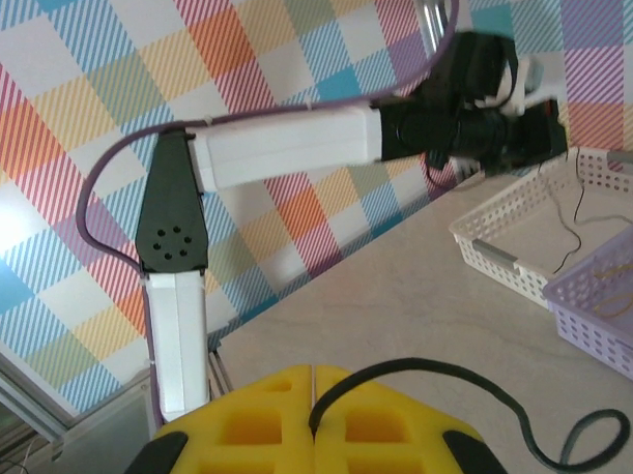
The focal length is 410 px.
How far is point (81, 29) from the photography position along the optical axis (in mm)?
583

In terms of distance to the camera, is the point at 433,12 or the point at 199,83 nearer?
the point at 199,83

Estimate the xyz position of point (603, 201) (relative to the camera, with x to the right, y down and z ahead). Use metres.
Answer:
(0.488, -0.061, 0.698)

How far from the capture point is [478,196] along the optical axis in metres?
0.866

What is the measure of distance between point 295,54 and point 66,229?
49.7 cm

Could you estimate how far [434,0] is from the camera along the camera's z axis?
2.612 ft

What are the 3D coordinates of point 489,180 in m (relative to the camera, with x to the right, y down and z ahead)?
(0.379, -0.124, 0.897)

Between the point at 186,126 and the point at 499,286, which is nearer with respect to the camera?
the point at 186,126

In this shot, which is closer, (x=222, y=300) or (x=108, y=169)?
(x=108, y=169)

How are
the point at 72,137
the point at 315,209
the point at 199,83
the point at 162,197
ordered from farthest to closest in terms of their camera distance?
the point at 315,209 → the point at 199,83 → the point at 72,137 → the point at 162,197

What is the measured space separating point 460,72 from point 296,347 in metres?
0.494

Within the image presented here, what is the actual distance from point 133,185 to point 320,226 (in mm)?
379

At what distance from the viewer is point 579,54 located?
638 millimetres

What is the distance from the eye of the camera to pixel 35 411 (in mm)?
713

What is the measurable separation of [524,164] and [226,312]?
61.0 centimetres

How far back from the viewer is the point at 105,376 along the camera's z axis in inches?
30.13

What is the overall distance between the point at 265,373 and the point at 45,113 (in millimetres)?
531

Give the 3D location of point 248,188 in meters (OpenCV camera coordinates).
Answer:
(-0.130, -0.092, 0.773)

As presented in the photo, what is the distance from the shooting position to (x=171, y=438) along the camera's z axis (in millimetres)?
63

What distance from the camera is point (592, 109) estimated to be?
670 mm

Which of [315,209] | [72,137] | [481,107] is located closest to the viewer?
[481,107]

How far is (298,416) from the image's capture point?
68 millimetres

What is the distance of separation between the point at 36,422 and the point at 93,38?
671 mm
